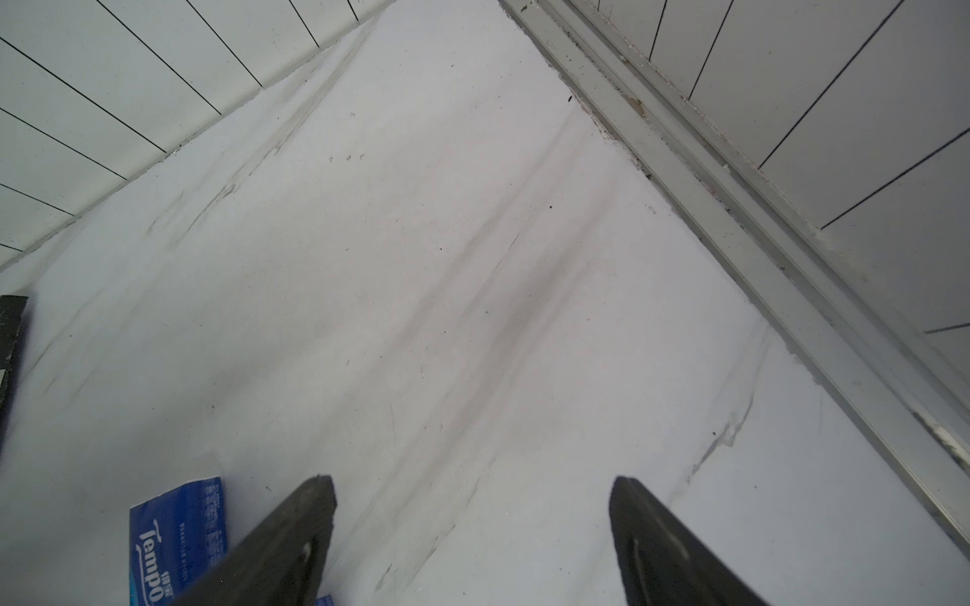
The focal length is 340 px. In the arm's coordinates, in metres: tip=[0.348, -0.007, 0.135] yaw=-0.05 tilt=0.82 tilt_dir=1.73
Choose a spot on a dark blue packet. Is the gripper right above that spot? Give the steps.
Dark blue packet: at (177, 526)
Going straight down, the gripper lands at: (515, 460)
Gap right in the picture ≈ -0.208 m
Gap up in the picture ≈ -0.038 m
Picture right, in the arm's axes = (cos(yaw), sin(yaw)) = (cos(-0.05), sin(-0.05)) = (0.999, -0.050)
Picture up, in the arm's axes = (-sin(yaw), cos(yaw)) = (0.050, 0.999)
Move = gap right · picture right + gap up · picture up = -0.208 · (0.999, -0.050) + (-0.038) · (0.050, 0.999) = (-0.210, -0.028) m
New position = tip + move = (0.348, -0.007) + (-0.210, -0.028) = (0.138, -0.035) m
Length of the move = √((-0.210)² + (-0.028)²) = 0.212 m
Lined up (within 0.02 m)? 0.212 ≥ 0.02, so no
